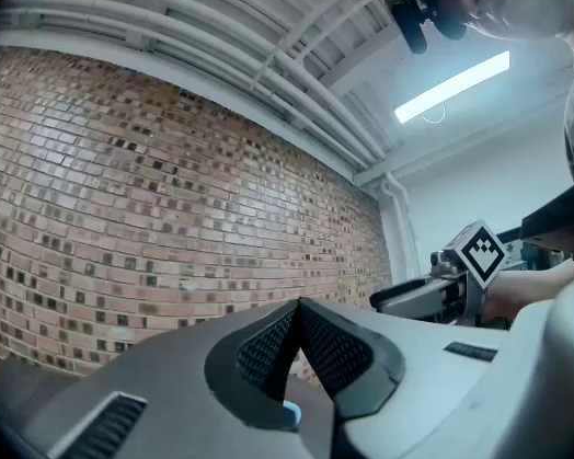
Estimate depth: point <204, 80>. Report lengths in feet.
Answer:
I'd estimate 3.1 ft.
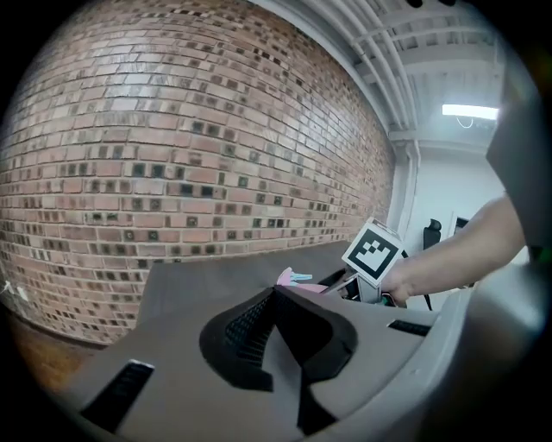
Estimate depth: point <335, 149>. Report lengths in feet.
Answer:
I'd estimate 2.8 ft.
